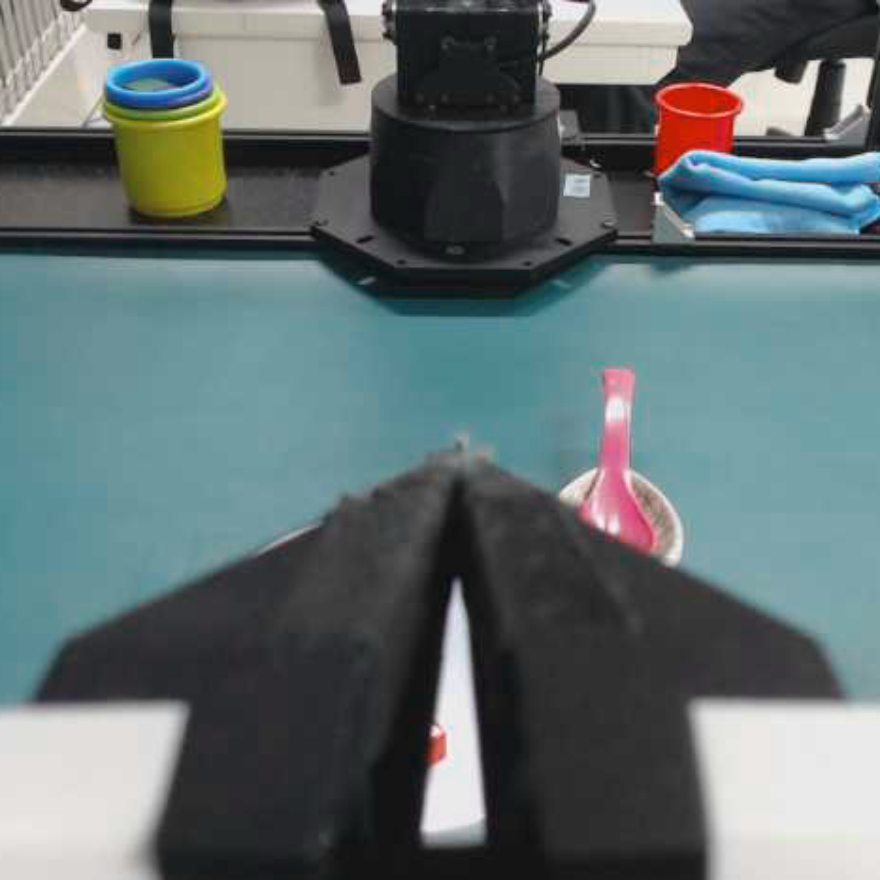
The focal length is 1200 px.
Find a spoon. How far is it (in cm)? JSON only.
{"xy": [615, 472], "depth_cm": 55.6}
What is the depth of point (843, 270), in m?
0.813
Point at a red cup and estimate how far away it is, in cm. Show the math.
Pixel: (696, 123)
Edges: (654, 130), (733, 130)
Apparent span = 733 − 654 = 79 px
Actual span ≈ 5.9 cm
Depth = focal length × actual span / apparent span = 1200 × 5.9 / 79 = 89.6 cm
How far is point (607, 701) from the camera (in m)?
0.065
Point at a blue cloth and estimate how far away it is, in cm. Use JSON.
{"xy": [775, 187], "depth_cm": 86.2}
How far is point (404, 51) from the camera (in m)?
0.731
